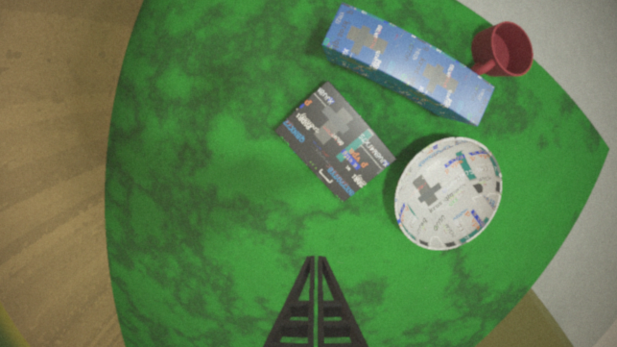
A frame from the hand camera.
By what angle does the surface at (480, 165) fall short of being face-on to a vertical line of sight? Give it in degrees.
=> 52 deg
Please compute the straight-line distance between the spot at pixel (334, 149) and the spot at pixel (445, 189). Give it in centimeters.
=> 18 cm
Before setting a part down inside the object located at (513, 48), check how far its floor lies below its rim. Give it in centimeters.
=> 6 cm
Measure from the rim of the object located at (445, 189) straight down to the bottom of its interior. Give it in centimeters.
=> 5 cm
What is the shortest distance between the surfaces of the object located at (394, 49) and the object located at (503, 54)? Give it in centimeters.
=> 2 cm
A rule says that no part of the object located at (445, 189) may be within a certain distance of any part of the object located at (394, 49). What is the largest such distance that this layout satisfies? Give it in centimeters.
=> 2 cm
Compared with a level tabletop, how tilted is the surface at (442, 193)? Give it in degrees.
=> 0 deg
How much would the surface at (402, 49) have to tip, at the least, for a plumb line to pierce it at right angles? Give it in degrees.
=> 0 deg
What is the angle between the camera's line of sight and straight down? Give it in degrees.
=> 18 deg
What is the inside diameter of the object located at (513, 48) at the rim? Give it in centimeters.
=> 7 cm
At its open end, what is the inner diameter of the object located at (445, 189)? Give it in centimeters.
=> 16 cm
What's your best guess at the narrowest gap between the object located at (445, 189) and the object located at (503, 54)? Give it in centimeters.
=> 8 cm
